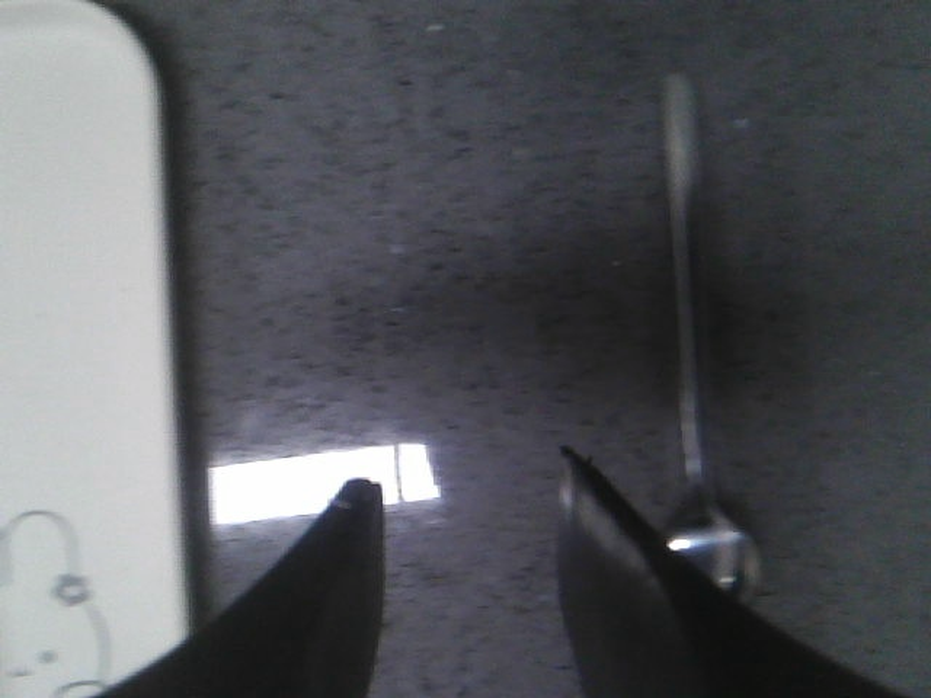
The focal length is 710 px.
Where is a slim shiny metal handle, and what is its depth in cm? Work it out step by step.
Pixel: (680, 95)
Opposite edges: (678, 74), (695, 487)
Apparent span = √((695 − 678)² + (487 − 74)²) = 413 px
Real span ≈ 13.3 cm
Depth = focal length × real span ÷ apparent span = 710 × 13.3 ÷ 413 = 22.9 cm
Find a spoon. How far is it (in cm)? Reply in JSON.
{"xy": [706, 537], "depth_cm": 23.7}
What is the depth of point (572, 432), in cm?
23.5
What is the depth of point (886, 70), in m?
0.229
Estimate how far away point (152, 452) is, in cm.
23.2
